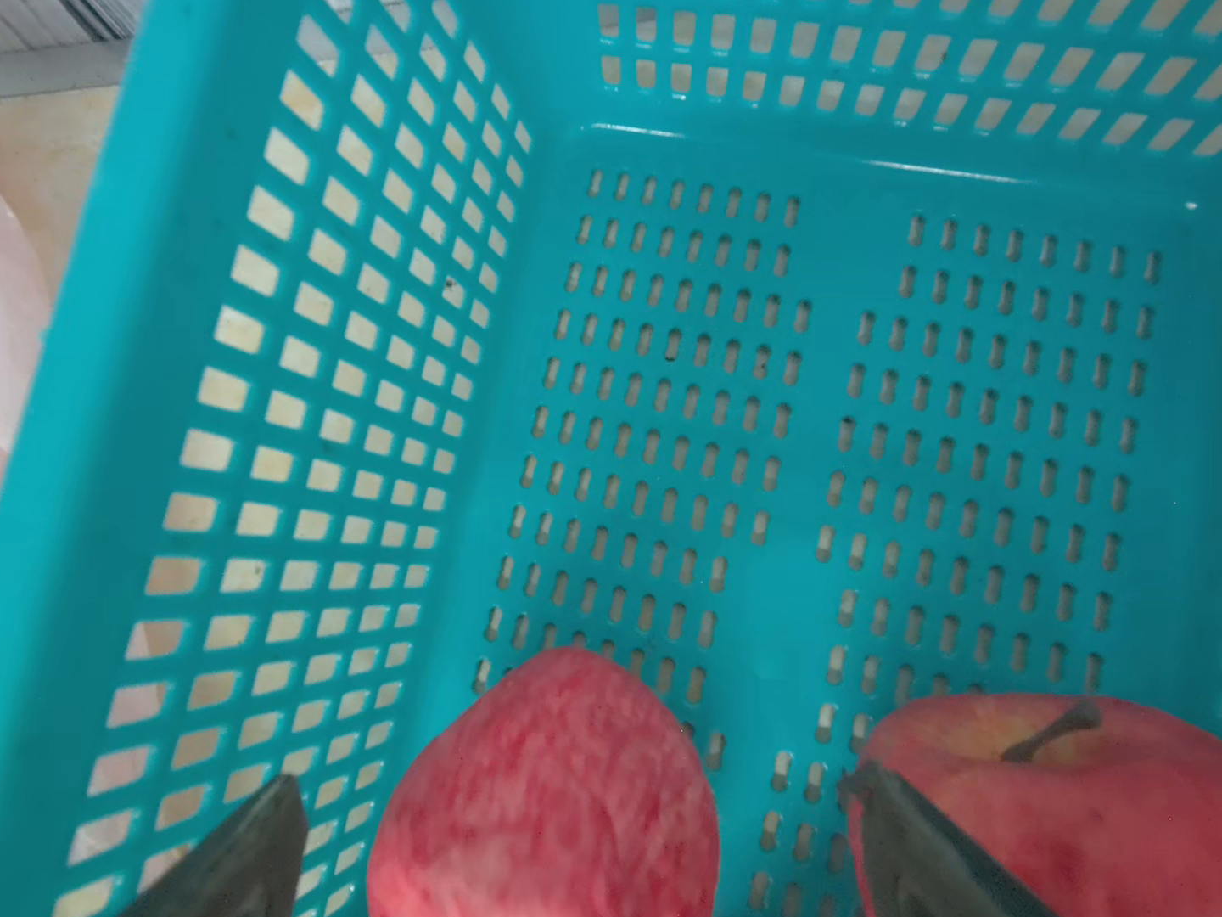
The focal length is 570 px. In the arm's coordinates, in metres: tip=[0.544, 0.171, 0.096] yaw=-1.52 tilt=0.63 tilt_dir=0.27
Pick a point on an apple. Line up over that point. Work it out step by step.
Apple: pixel (532, 844)
Where the gripper would land: (607, 738)
Offset right in the image: about -0.013 m
Offset up in the image: about -0.015 m
Image right, in the arm's axes = (cos(yaw), sin(yaw)) = (cos(-1.52), sin(-1.52)) = (0.051, -0.999)
Image up, in the arm's axes = (-sin(yaw), cos(yaw)) = (0.999, 0.051)
Move = offset right * image right + offset up * image up = -0.013 * (0.051, -0.999) + (-0.015) * (0.999, 0.051) = (-0.016, 0.012) m
New position = tip + move = (0.544, 0.171) + (-0.016, 0.012) = (0.528, 0.183) m
Length of the move = sqrt((-0.016)^2 + 0.012^2) = 0.02000 m
Already lined up (within 0.02 m)? 0.02000 >= 0.02, so no
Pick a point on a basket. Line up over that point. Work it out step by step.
Basket: pixel (328, 360)
Where the gripper would land: (607, 738)
Offset right in the image: about -0.059 m
Offset up in the image: about 0.072 m
Image right, in the arm's axes = (cos(yaw), sin(yaw)) = (cos(-1.52), sin(-1.52)) = (0.051, -0.999)
Image up, in the arm's axes = (-sin(yaw), cos(yaw)) = (0.999, 0.051)
Move = offset right * image right + offset up * image up = -0.059 * (0.051, -0.999) + 0.072 * (0.999, 0.051) = (0.069, 0.063) m
New position = tip + move = (0.544, 0.171) + (0.069, 0.063) = (0.613, 0.234) m
Length of the move = sqrt(0.069^2 + 0.063^2) = 0.093 m
Already lined up (within 0.02 m)? 0.093 >= 0.02, so no
